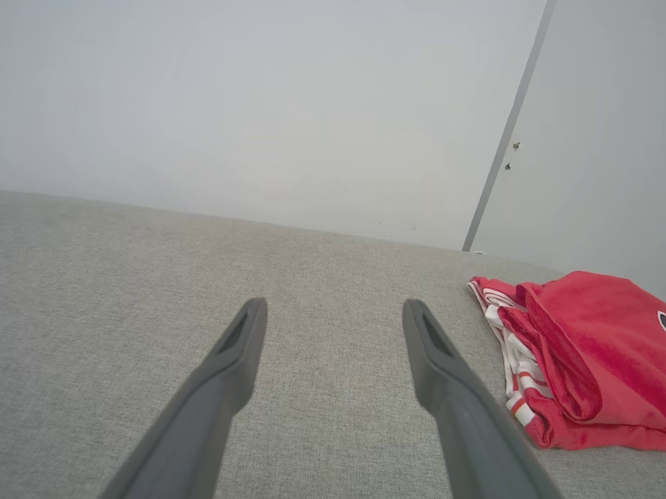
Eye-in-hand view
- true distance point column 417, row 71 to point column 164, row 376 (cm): 52.2
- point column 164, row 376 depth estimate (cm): 22.0
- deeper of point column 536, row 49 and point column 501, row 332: point column 536, row 49
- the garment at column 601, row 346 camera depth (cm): 26.1
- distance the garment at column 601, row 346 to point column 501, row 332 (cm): 7.1
